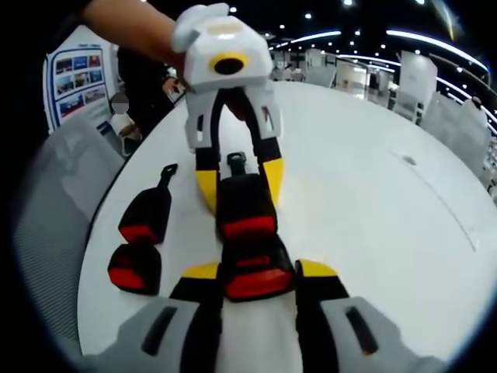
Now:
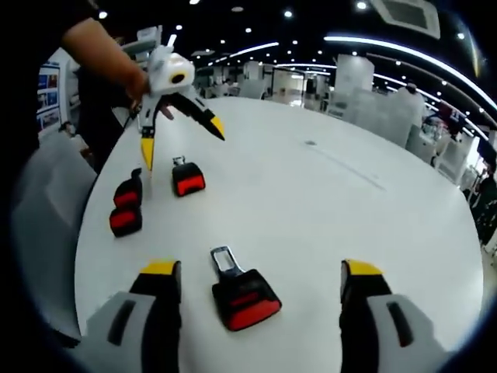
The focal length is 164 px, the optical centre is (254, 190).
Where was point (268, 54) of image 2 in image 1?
[330, 43]
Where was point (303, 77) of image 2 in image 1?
[366, 71]
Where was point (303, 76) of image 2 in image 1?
[366, 70]
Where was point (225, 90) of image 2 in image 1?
[288, 76]
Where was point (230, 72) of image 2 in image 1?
[291, 58]
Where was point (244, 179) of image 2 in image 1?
[342, 221]
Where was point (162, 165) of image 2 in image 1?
hidden
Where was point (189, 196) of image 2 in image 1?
hidden
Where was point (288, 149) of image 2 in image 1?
[388, 166]
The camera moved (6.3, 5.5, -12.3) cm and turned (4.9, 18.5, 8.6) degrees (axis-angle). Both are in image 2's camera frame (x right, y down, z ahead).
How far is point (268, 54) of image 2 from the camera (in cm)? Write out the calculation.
Match in image 1: (330, 43)
Lens distortion: too large to triangulate
Depth: about 449.6 cm
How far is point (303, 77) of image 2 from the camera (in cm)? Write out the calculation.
Match in image 1: (366, 71)
Lens distortion: too large to triangulate
Depth: about 474.7 cm
